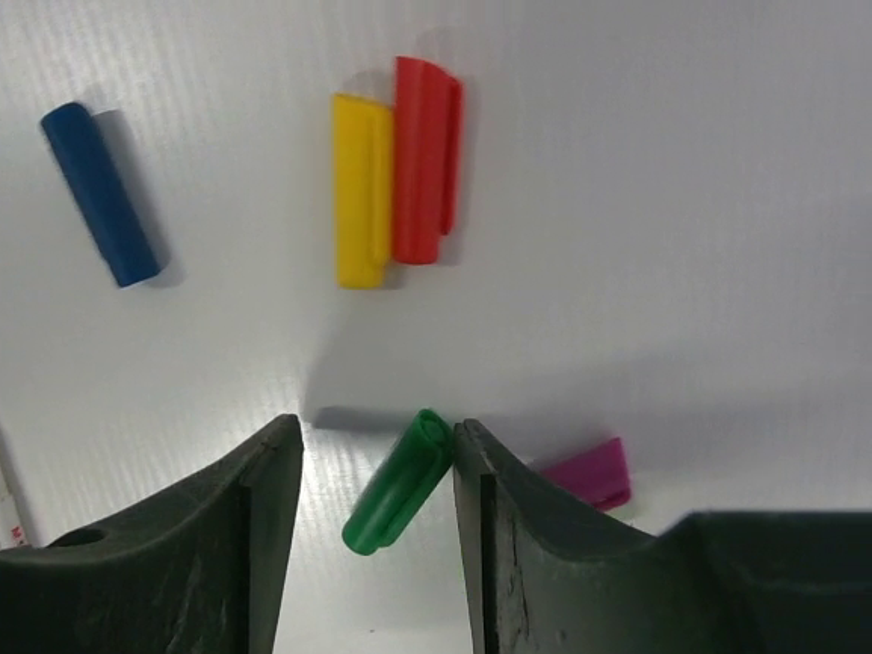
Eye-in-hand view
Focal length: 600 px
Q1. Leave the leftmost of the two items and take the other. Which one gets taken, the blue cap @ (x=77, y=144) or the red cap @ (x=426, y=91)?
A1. The red cap.

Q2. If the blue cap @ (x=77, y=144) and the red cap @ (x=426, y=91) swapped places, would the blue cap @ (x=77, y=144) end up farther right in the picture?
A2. Yes.

